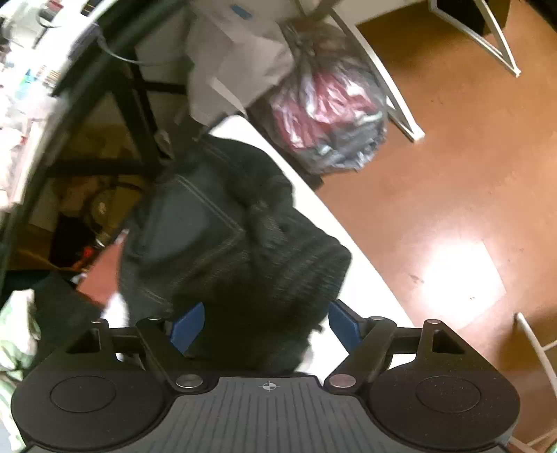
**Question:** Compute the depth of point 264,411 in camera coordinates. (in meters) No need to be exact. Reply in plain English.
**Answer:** The distance from the camera to point 264,411 is 0.05 m.

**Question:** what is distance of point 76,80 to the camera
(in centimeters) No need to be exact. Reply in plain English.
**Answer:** Relative to the camera, point 76,80 sits at a depth of 20 cm.

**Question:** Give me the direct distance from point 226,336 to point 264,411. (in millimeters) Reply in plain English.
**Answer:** A string stretched from point 226,336 to point 264,411 would measure 241 mm.

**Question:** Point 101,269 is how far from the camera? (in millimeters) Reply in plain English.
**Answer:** The depth of point 101,269 is 365 mm.

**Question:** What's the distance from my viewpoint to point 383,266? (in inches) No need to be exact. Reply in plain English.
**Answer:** The camera sees point 383,266 at a depth of 29 in.

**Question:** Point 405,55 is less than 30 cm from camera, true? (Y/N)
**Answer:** N

